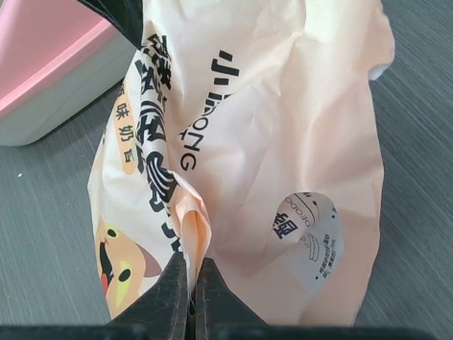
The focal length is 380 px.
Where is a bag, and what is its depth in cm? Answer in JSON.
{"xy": [238, 155], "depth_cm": 14.8}
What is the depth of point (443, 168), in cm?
27.5
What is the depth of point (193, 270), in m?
0.12
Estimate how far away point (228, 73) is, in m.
0.16
